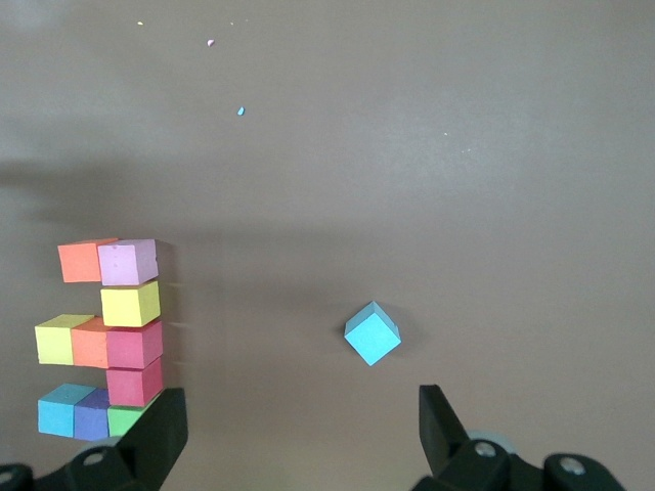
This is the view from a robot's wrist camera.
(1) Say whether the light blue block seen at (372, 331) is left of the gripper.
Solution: no
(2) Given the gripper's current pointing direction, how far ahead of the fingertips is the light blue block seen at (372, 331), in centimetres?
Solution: Roughly 39.3 centimetres.
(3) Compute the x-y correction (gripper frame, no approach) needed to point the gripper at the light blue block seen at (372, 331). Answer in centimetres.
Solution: Right by 7.5 centimetres, down by 10.8 centimetres.
